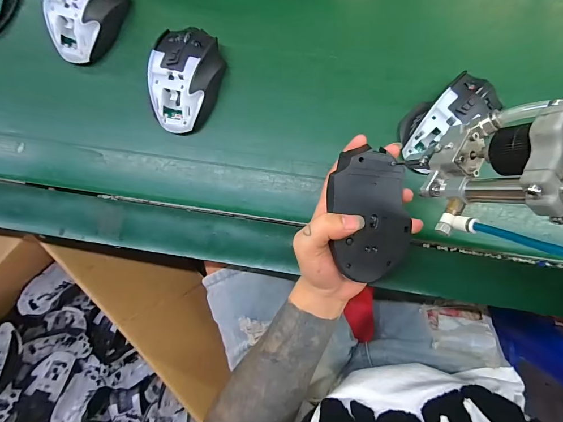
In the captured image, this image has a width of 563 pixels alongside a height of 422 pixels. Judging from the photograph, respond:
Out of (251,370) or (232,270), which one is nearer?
(251,370)

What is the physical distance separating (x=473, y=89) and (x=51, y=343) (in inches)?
31.50

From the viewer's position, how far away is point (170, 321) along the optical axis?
0.575m

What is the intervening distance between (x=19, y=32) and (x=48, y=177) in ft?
0.597

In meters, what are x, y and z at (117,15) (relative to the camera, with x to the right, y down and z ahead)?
(-0.189, -0.230, 0.400)

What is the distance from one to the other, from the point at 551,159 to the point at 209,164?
0.318 metres

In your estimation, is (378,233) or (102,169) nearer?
(378,233)

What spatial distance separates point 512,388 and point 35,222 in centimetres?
64.5

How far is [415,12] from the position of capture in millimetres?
569

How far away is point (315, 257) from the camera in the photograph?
26.2 cm

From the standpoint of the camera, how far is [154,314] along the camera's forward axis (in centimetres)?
55.9

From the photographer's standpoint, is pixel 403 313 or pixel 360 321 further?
pixel 360 321

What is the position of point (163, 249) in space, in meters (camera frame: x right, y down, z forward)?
(-0.125, 0.042, 0.364)

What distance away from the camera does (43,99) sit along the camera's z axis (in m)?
0.411

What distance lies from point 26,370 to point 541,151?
32.55 inches

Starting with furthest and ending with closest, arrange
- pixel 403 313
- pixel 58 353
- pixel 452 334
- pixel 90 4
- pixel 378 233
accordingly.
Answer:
pixel 58 353
pixel 403 313
pixel 452 334
pixel 90 4
pixel 378 233

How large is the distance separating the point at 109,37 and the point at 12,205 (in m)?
0.224

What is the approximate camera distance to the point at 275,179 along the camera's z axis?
1.184 ft

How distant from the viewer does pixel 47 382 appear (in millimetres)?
616

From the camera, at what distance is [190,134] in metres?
0.379

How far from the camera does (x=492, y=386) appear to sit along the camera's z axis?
1.259 feet

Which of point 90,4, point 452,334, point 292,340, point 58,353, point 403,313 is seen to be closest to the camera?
point 292,340

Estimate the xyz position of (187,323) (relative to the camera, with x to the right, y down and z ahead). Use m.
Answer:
(-0.164, 0.202, 0.594)
